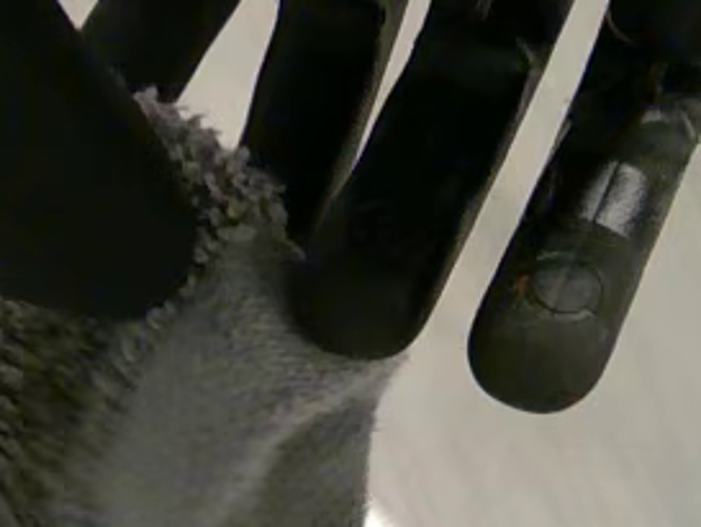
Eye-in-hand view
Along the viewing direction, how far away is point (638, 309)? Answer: The z-distance from the camera to point (638, 309) is 562 millimetres.
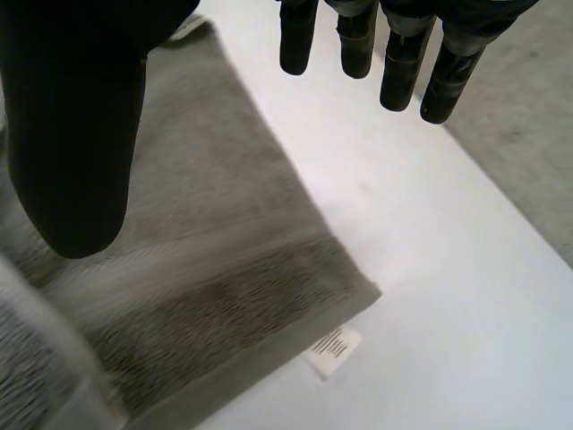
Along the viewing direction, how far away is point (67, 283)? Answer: The z-distance from the camera to point (67, 283) is 195 millimetres.
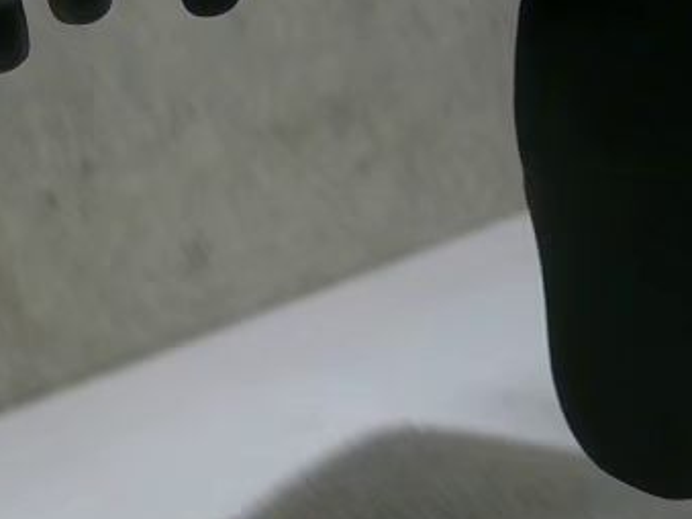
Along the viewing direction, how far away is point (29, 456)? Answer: The z-distance from the camera to point (29, 456) is 492 millimetres.
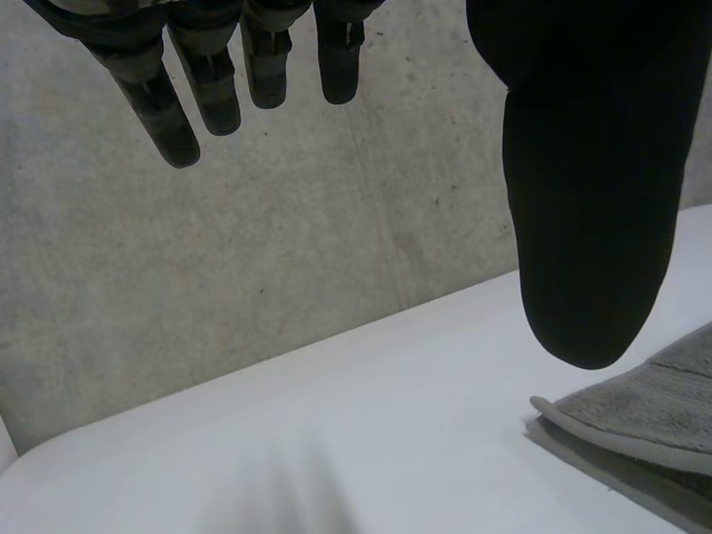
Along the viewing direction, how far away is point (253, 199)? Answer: The z-distance from the camera to point (253, 199) is 628 millimetres.
